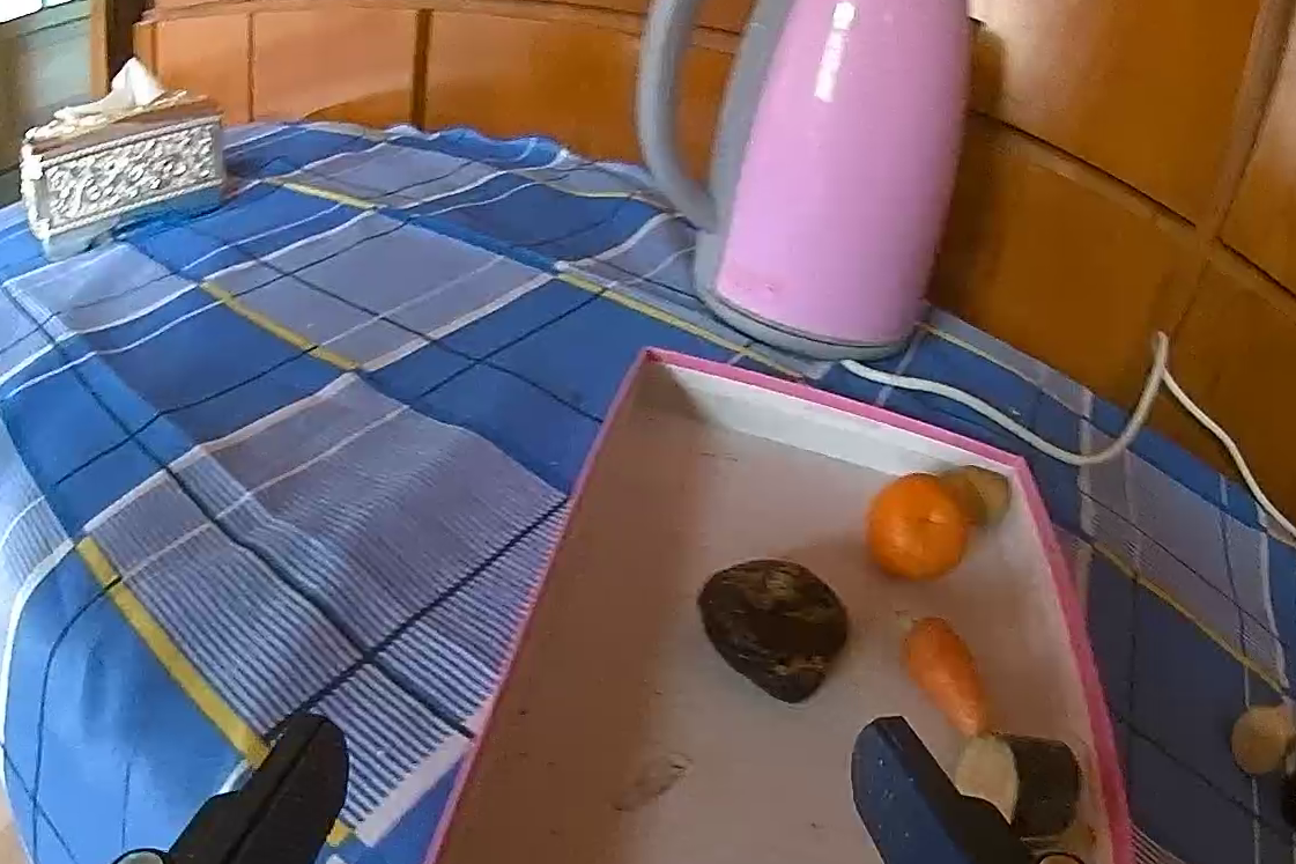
Ignore everything else; how wide is the dark round fruit?
The dark round fruit: about 48 millimetres.
Can you estimate how far the dark round fruit at (772, 625) is from the dark-skinned chunk at (1026, 776)?
Around 88 millimetres.
What's the 3D distance the patterned tissue box at (125, 169) to the pink kettle at (835, 157)?
Around 503 millimetres.
Please tell me the depth of the patterned tissue box as seen from the camera.
410 millimetres from the camera.
distance the pink-rimmed tray at (545, 613) and the small carrot at (945, 670)
It's about 131 millimetres.
